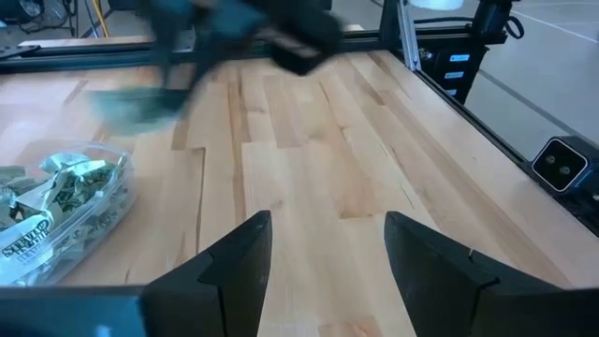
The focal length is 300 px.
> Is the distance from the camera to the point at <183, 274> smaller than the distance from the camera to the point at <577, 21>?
yes
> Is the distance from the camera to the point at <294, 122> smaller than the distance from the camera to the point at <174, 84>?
no
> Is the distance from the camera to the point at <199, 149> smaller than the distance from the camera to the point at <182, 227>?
no
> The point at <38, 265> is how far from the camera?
8.6 inches
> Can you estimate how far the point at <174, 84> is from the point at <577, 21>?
94.9 inches
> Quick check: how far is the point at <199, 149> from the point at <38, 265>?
7.6 inches
